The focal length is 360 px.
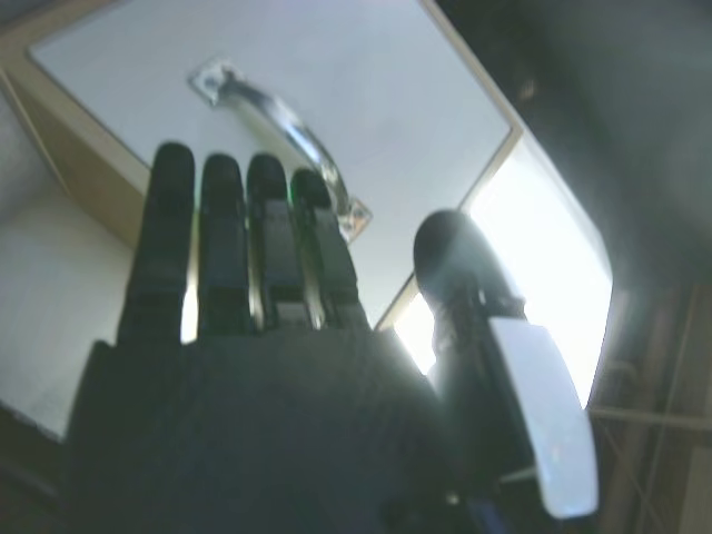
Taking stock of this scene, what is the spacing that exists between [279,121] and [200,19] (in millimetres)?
89

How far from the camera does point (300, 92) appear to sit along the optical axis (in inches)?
9.29

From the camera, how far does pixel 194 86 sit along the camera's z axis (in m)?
0.203

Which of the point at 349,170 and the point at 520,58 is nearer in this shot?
the point at 349,170

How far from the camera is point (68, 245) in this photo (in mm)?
316

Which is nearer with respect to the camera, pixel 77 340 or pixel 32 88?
pixel 32 88

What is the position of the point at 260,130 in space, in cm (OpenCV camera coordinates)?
(-5.8, -9.4, 21.0)

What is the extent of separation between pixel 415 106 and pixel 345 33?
0.075 meters

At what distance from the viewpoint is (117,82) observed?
0.603 feet

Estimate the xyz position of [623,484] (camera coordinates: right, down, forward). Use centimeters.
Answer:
(162.4, 120.8, 206.6)

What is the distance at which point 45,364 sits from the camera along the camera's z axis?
0.290 metres

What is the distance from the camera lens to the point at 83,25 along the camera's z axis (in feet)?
0.588

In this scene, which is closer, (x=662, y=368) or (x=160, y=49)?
(x=160, y=49)

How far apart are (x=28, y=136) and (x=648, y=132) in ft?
3.248

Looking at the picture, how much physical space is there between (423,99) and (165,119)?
0.645 ft

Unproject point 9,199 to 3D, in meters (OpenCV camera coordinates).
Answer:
(-0.281, -0.071, 0.269)

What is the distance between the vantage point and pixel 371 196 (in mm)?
253

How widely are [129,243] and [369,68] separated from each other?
25.8 centimetres

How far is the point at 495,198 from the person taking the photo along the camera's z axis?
595 mm

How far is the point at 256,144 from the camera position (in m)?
0.214

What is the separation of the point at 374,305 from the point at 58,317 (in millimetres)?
282

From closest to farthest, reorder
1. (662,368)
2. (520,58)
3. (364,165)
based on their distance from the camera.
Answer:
(364,165)
(520,58)
(662,368)

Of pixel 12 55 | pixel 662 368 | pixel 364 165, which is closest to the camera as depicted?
pixel 12 55
